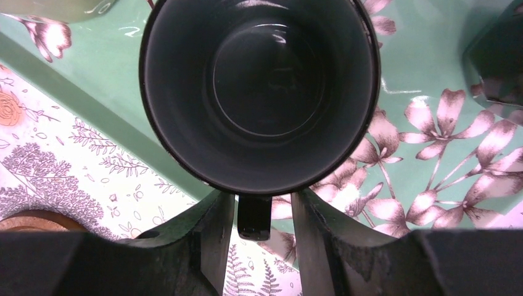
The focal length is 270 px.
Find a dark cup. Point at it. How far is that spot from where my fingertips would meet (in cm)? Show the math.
Where the fingertips would meet: pixel (262, 183), depth ~ 14.9 cm
Dark cup: pixel (260, 67), depth ~ 12.7 cm
Ahead = object depth - fingertip depth = 12.7 - 14.9 = -2.2 cm
Right of the fingertips ~ -0.1 cm
Down from the fingertips ~ -5.8 cm
Straight-line distance = sqrt(ahead**2 + right**2 + down**2) = sqrt((-2.2)**2 + (-0.1)**2 + (-5.8)**2) = 6.2 cm
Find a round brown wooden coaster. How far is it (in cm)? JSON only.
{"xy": [35, 220], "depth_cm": 21.9}
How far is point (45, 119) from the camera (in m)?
0.206
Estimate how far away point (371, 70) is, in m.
0.093
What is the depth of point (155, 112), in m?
0.103
